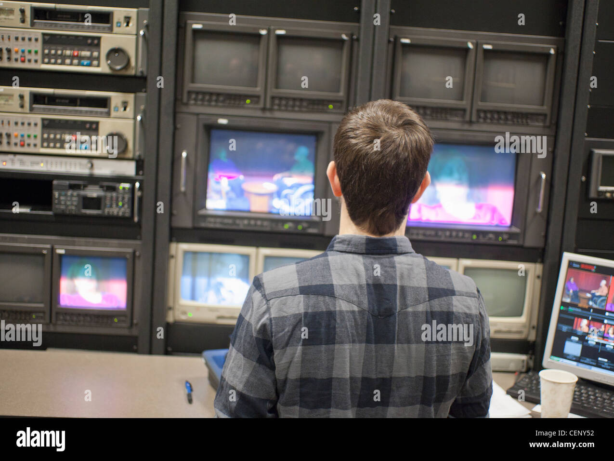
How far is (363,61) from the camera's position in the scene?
1823 mm

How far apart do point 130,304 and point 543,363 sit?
1.51m

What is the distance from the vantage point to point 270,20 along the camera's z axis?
1827 mm

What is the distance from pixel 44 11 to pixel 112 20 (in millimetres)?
265

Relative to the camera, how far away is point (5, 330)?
189 centimetres

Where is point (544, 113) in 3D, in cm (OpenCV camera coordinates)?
(90, -44, 188)

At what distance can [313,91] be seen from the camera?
186cm

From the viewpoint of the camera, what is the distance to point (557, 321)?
67.1 inches

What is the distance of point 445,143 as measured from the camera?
6.30 feet

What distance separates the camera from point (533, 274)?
6.37 feet

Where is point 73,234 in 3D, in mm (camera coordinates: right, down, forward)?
(-898, 16, 1911)

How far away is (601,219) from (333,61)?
3.90ft

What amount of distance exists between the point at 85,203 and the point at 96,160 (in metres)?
0.17

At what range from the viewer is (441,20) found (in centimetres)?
188

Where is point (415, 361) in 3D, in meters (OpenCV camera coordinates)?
(0.17, 0.21, 0.80)

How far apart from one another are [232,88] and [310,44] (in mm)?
337

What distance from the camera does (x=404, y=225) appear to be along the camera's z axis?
85cm

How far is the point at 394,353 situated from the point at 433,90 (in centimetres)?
136
